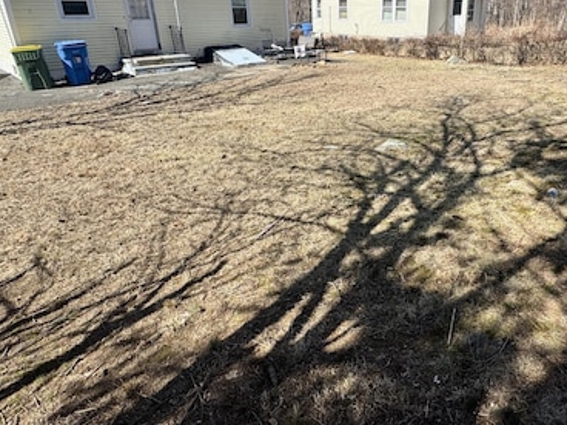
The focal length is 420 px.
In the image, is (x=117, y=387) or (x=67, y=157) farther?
(x=67, y=157)

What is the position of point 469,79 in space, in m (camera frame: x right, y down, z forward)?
(4.58, -3.27, 9.33)

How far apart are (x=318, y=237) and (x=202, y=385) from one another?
1490 millimetres

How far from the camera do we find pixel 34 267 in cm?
373

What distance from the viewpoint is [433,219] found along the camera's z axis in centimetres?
349

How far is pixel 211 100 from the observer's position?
359 inches

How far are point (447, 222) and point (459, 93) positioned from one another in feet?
18.4

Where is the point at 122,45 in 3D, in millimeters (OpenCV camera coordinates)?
(-5012, -5418, 13861)

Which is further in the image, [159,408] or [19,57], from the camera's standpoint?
[19,57]

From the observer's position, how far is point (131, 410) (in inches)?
93.5

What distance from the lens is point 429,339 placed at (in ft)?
7.67

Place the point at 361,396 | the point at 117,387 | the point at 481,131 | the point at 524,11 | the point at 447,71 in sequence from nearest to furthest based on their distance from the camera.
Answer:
1. the point at 361,396
2. the point at 117,387
3. the point at 481,131
4. the point at 447,71
5. the point at 524,11

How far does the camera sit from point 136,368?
262 centimetres

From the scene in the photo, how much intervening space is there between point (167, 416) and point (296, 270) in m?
1.23

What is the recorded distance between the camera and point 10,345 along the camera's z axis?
9.73ft

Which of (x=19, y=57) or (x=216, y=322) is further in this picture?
(x=19, y=57)

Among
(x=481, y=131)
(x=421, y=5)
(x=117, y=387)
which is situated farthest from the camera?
(x=421, y=5)

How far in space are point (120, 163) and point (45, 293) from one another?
8.44 ft

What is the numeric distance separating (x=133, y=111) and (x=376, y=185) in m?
6.00

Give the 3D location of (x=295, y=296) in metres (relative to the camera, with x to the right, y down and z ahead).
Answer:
(0.11, 0.54, 2.93)

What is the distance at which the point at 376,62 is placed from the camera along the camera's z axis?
45.5 feet

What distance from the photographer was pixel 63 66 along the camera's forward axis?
12.7m

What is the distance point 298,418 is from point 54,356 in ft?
5.02
